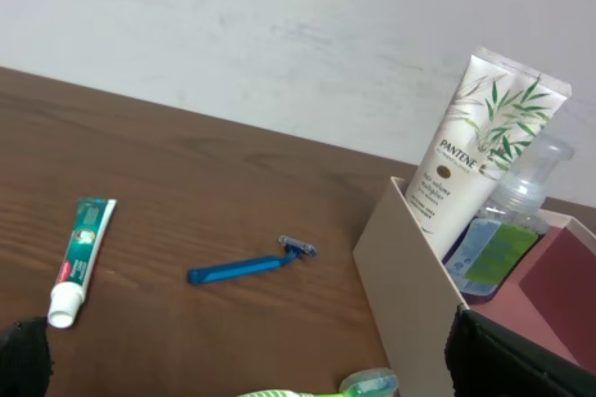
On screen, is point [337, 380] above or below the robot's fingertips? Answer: below
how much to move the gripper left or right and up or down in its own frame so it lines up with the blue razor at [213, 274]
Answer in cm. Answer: 2.1 to the left, 13.7 down
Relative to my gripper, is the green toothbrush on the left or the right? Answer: right
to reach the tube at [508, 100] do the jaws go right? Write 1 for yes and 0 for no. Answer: 1
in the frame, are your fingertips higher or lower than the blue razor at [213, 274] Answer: lower
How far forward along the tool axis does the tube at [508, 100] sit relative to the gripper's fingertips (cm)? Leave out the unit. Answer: 20.4
